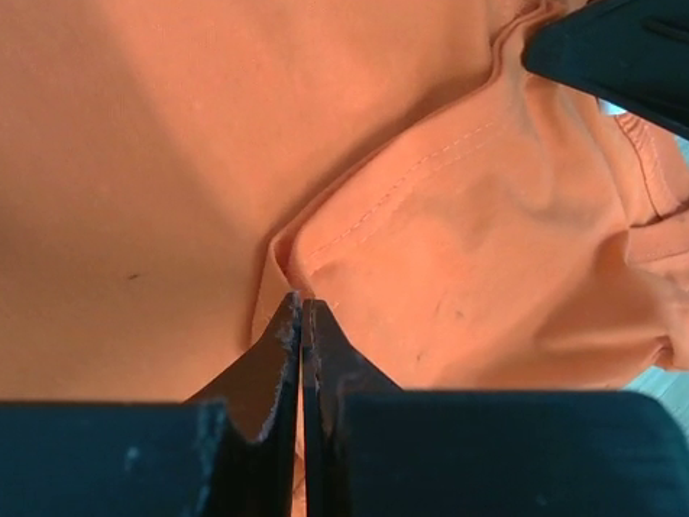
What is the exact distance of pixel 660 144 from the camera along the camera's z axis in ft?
0.813

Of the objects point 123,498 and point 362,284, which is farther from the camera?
point 362,284

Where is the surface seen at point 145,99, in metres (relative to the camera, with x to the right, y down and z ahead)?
(-0.046, -0.036, 0.126)

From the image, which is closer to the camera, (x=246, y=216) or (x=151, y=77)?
(x=151, y=77)

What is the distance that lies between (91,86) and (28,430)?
0.106 meters

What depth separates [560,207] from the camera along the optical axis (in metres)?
0.220

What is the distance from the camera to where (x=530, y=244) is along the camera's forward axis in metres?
0.215

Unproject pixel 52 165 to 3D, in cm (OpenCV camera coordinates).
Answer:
(-6.4, -2.0, 12.0)

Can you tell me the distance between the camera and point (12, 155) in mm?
115

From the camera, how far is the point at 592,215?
0.231 meters

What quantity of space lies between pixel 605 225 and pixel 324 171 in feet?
0.457

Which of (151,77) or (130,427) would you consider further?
(151,77)

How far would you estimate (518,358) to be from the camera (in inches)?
9.19

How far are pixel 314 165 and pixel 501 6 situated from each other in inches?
3.20

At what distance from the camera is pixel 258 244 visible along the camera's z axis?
15.5 cm

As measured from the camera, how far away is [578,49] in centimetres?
17.2

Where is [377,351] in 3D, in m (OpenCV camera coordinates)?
(0.011, 0.030, 0.190)

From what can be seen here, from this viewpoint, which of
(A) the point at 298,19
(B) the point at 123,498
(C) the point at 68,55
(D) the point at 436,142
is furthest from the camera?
(D) the point at 436,142

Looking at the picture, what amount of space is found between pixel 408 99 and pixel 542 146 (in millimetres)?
63

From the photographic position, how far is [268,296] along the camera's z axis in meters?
0.158

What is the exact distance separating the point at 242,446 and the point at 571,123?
198mm

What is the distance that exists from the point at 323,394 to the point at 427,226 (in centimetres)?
10.9

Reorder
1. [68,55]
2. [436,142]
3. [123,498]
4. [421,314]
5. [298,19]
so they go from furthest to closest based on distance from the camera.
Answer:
[421,314] > [436,142] > [298,19] > [68,55] > [123,498]
